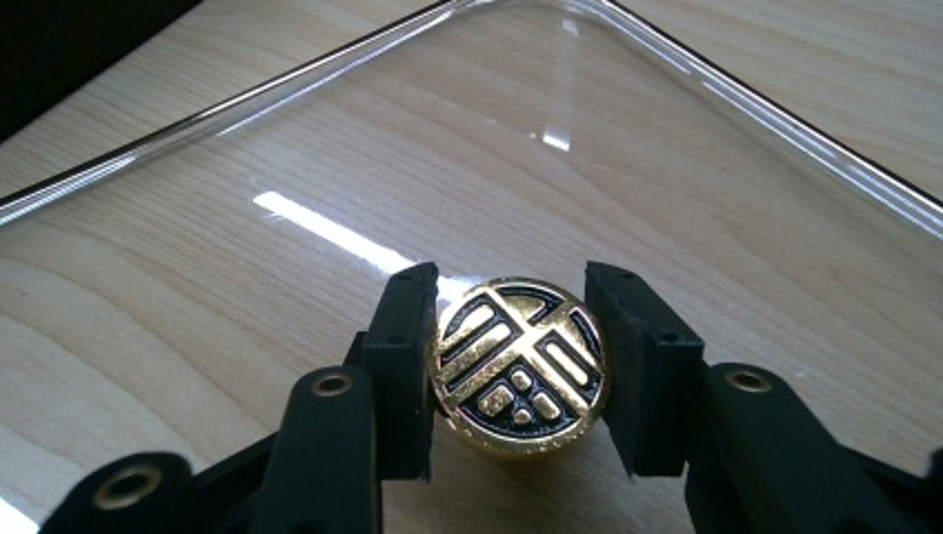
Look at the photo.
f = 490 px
> How wide does the hand have to open to take the gold lid knob? Roughly is fine.
around 0.03 meters
> What distance is the gold lid knob from the camera at? Roughly is fine.
around 0.08 meters
